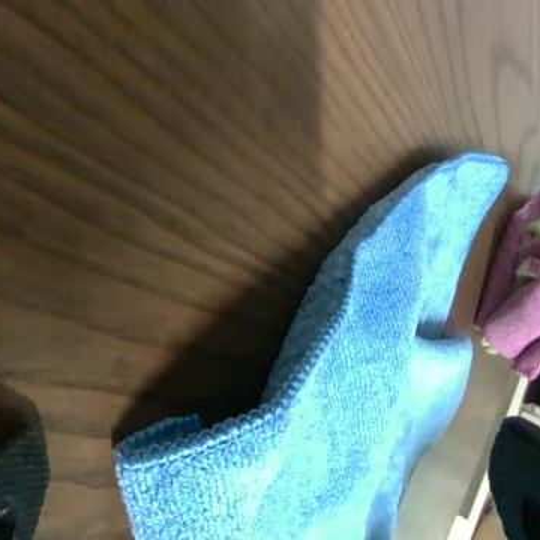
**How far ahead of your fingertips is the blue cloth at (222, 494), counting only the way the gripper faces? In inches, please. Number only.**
0.7

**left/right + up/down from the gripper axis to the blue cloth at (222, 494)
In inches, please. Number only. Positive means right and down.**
[-0.3, 1.4]

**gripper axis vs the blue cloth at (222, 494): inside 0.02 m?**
No

